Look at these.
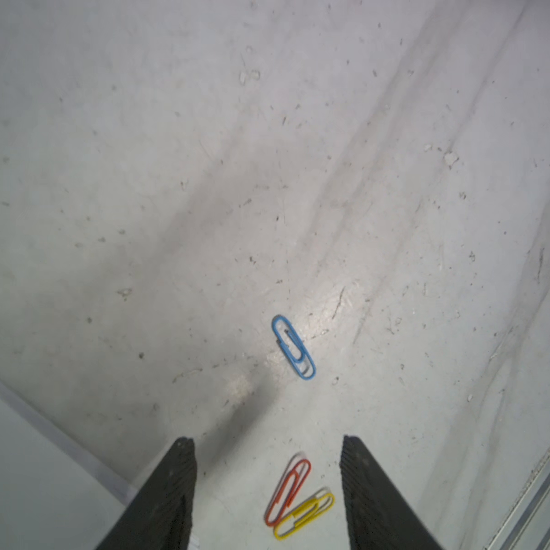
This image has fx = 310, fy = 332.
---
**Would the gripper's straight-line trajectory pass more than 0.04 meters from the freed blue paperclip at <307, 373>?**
nope

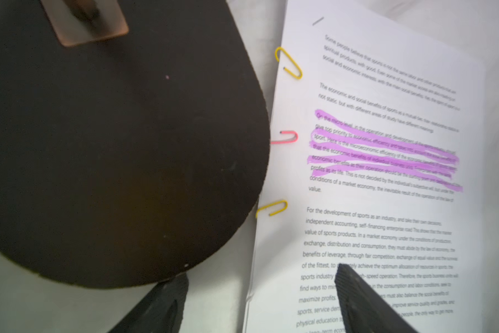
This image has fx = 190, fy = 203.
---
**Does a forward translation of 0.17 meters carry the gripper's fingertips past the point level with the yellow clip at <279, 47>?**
yep

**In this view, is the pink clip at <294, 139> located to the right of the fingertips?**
yep

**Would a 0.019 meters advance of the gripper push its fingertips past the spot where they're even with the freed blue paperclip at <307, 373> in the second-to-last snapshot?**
nope

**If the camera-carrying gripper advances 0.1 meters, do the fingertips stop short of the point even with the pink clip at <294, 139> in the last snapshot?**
nope

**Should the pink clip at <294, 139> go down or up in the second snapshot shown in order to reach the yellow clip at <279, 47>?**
up

